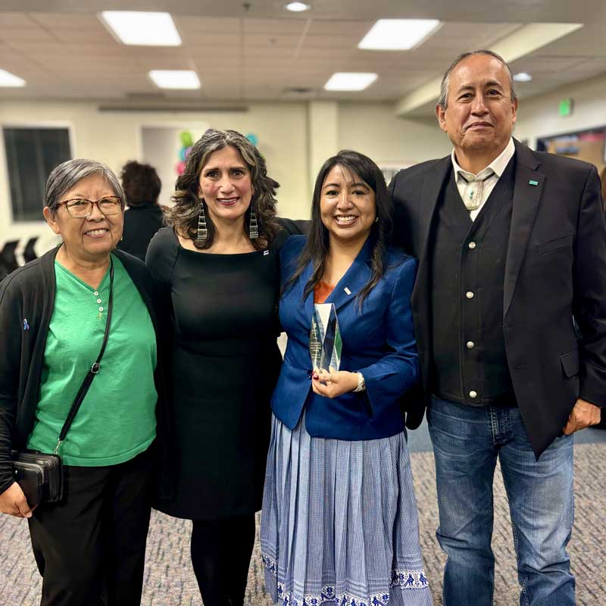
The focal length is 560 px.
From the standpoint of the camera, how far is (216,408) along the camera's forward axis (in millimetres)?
1697

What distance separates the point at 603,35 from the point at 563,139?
9.34 feet

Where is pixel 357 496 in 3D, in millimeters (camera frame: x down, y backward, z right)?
(518, -1509, 145)

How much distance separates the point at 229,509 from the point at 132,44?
5.75 meters

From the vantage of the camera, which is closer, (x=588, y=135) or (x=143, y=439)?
(x=143, y=439)

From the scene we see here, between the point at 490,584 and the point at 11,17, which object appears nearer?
the point at 490,584

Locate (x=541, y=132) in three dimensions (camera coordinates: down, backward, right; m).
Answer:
(-2.63, -8.69, 3.68)

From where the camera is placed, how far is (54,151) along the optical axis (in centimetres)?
1021

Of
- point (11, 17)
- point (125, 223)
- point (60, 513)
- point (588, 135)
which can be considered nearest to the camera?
point (60, 513)

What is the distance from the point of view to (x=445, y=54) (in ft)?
22.0

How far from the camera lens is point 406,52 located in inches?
260

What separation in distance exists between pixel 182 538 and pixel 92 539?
3.80 ft

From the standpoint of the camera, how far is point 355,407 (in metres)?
1.53

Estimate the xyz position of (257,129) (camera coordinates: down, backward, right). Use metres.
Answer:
(-3.18, -10.35, -0.84)

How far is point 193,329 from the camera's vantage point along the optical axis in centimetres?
166

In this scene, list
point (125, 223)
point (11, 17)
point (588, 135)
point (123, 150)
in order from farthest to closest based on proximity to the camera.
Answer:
1. point (123, 150)
2. point (588, 135)
3. point (11, 17)
4. point (125, 223)

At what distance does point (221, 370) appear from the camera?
5.54 feet

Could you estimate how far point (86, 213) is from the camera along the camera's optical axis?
143cm

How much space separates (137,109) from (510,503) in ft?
32.4

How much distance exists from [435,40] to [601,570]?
549cm

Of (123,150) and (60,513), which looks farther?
(123,150)

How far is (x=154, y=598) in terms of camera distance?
2104mm

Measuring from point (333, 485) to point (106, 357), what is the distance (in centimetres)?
69
